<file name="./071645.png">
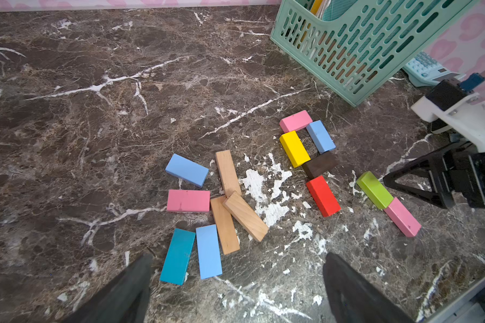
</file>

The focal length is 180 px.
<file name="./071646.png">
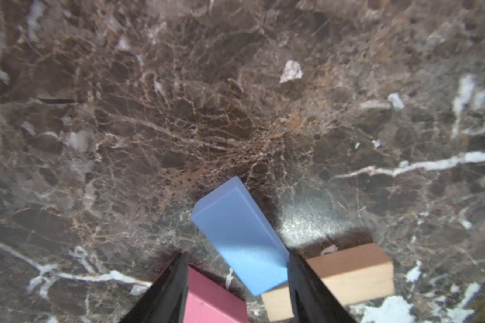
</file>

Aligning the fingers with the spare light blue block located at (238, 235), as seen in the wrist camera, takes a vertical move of 0.6 inches up.
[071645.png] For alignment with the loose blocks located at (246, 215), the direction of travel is right.
